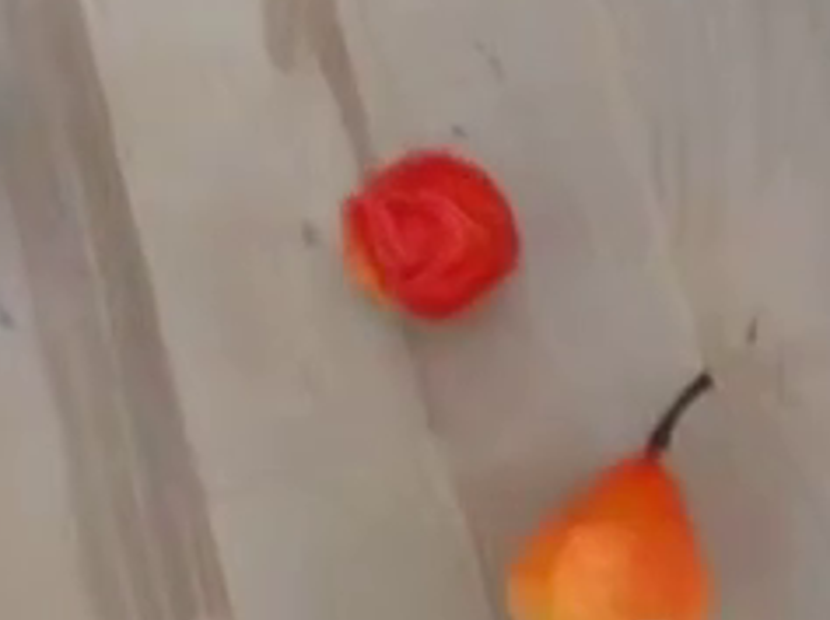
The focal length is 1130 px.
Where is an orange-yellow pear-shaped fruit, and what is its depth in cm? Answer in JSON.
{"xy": [607, 576], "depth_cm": 18.1}
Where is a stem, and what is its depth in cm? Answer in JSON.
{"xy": [702, 383], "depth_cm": 19.5}
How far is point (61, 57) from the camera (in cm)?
22.2
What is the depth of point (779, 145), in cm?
19.5
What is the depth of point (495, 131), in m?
0.20
